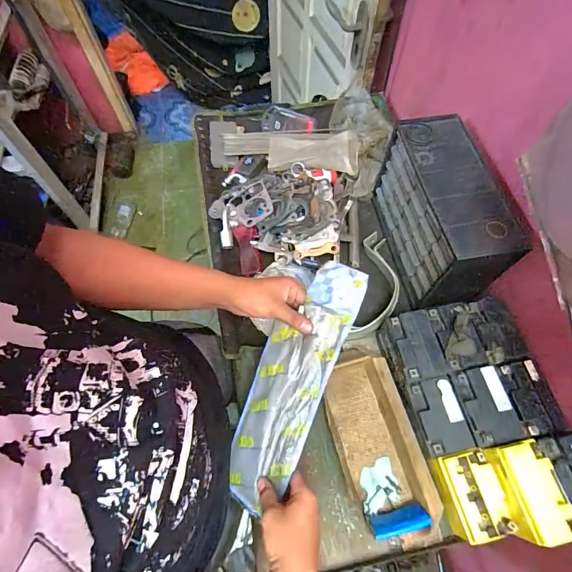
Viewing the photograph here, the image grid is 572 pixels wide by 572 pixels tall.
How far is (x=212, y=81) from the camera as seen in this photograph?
195.1 centimetres

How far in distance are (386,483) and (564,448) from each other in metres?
0.261

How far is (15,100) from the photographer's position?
1278 millimetres

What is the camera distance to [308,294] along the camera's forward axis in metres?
0.514

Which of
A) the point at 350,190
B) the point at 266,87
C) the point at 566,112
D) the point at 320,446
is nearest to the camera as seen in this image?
the point at 566,112

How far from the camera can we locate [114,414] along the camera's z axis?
0.905 ft

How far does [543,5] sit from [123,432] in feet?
2.687

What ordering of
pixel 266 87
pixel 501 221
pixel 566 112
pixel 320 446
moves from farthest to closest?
pixel 266 87 → pixel 320 446 → pixel 501 221 → pixel 566 112

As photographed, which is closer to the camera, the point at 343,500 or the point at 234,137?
the point at 343,500

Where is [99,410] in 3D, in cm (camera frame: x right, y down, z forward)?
(-14.0, 9.4, 26.5)

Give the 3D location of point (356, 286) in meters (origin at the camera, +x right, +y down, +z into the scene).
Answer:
(0.101, 0.000, 0.502)

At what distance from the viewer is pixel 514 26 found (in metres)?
0.611

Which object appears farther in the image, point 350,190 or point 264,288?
point 350,190

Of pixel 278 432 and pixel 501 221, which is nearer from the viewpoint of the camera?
pixel 278 432

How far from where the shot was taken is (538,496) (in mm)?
467

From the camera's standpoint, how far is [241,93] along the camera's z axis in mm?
1978

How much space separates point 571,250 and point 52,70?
1756 mm

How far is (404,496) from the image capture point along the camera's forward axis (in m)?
0.568

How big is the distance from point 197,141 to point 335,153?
0.360m

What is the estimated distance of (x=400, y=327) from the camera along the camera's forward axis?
0.600m

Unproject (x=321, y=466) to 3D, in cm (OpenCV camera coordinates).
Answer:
(6.0, 30.2, 59.1)

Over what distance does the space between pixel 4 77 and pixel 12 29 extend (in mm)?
160

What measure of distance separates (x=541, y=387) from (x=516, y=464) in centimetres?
13.1
